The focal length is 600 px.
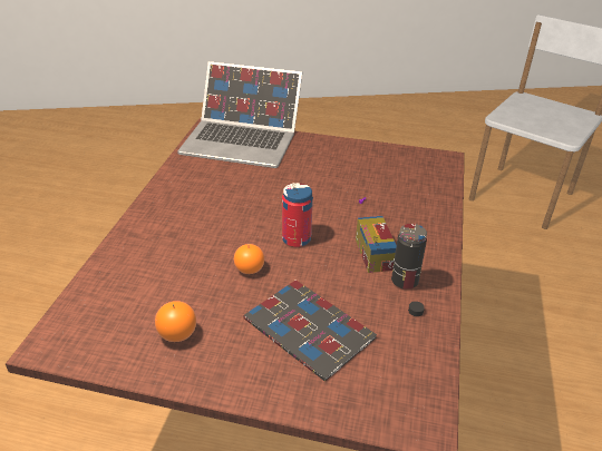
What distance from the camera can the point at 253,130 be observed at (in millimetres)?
1949

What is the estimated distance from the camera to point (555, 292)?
2.595 meters

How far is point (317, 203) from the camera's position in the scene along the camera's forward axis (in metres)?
1.655

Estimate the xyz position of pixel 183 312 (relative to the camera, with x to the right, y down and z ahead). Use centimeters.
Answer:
(-23.7, 17.5, 121.0)

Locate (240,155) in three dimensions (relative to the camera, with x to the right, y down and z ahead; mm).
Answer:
(-185, -213, 1826)

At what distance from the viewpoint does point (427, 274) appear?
4.701 ft

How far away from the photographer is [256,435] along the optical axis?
1.998 metres

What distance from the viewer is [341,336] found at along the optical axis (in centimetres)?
125.6

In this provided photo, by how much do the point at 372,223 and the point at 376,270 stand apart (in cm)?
11.8

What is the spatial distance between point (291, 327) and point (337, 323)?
9.8cm

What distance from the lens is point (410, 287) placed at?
4.532ft

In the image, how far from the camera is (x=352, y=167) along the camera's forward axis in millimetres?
1808

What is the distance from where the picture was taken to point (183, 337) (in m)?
1.215

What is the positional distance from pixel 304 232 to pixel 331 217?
15.4cm

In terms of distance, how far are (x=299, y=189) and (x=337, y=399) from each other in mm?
513

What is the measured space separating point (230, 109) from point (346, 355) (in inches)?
41.31

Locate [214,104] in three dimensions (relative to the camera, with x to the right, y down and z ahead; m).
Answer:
(-0.286, -0.402, 1.987)
